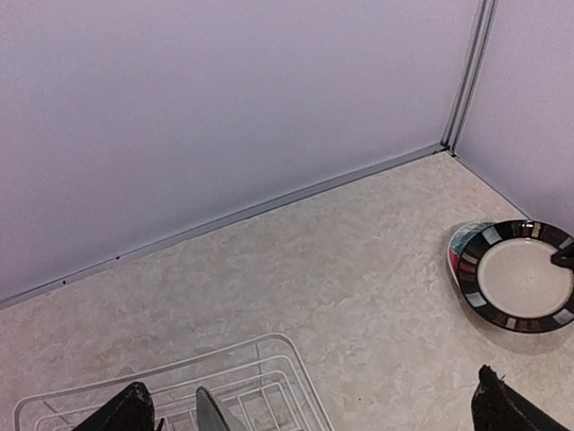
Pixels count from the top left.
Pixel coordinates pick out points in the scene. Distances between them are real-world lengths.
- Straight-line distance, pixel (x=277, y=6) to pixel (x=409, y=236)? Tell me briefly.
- Around 42.4 cm.
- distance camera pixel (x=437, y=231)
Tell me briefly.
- Somewhere near 63.1 cm.
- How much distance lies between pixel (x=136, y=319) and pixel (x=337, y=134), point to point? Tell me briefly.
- Looks like 47.0 cm.
